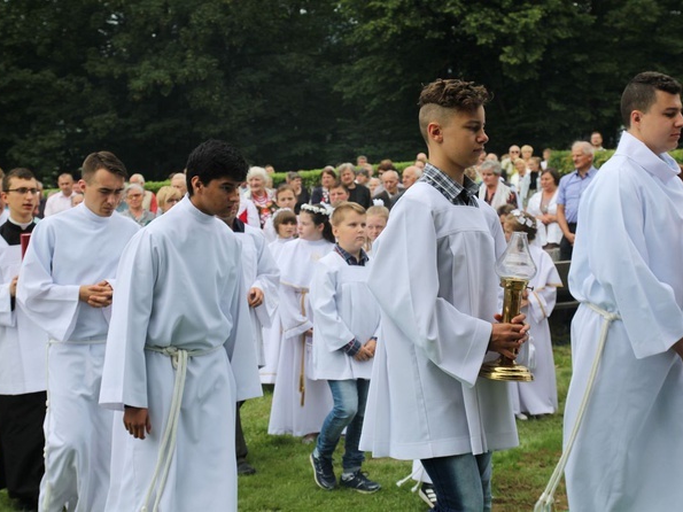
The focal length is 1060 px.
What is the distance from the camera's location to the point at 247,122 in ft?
154

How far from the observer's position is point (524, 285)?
443 centimetres

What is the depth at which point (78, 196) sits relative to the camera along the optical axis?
45.7 ft

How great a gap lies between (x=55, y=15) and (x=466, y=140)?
4797 cm

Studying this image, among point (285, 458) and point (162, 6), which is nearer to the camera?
point (285, 458)

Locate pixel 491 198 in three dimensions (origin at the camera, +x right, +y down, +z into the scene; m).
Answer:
(1.99, -0.77, 14.08)

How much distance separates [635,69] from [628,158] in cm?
3442

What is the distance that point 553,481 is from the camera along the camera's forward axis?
16.6ft

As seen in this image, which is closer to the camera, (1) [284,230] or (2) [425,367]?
(2) [425,367]

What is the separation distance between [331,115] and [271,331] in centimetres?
3743

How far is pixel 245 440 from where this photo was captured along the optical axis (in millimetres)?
9610

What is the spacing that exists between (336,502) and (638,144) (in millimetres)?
3433

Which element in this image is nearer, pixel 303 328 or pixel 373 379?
pixel 373 379

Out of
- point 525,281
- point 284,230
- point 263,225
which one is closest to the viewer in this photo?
point 525,281

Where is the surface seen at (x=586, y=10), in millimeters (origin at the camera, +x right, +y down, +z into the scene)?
(9008, -9030, 39199)

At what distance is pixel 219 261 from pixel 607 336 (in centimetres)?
204

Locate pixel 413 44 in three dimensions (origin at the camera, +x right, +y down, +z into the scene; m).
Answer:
(2.79, -8.17, 40.99)

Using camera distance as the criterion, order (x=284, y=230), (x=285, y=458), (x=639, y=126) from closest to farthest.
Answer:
(x=639, y=126) < (x=285, y=458) < (x=284, y=230)

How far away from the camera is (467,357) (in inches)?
173

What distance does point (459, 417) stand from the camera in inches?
177

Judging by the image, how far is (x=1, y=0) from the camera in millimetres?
49124

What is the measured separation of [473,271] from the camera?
4583 millimetres

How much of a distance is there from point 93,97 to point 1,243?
40.7 m
